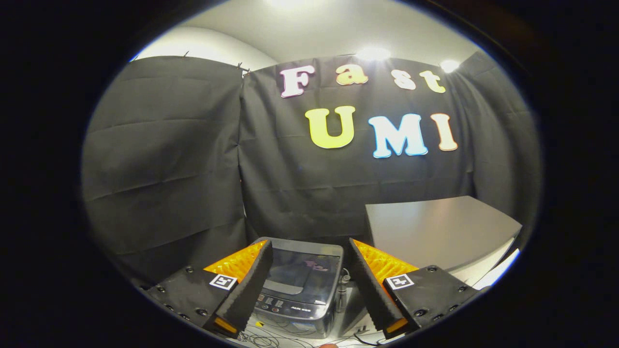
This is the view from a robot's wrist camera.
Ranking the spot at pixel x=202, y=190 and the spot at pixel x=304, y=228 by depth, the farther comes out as the spot at pixel x=304, y=228.
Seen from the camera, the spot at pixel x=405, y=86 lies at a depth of 30.6in.
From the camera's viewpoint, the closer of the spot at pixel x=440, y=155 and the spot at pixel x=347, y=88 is the spot at pixel x=440, y=155.
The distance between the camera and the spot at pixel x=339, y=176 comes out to 38.0in.
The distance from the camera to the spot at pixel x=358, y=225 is 36.9in.
